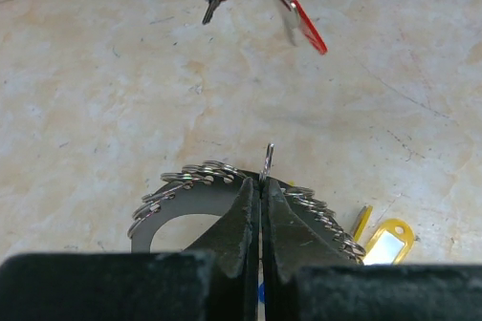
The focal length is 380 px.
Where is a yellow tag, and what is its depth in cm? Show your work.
Position in the image: (392, 241)
Edges: (373, 235), (405, 257)
Span in the image = sqrt((405 - 373)**2 + (257 - 235)**2) = 39 px
Actual span ~ 2.3 cm
Depth = focal length * actual span / span in the image = 380 * 2.3 / 39 = 22.4 cm
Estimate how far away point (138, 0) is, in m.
0.390
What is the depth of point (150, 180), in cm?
27.8
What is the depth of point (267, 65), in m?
0.323
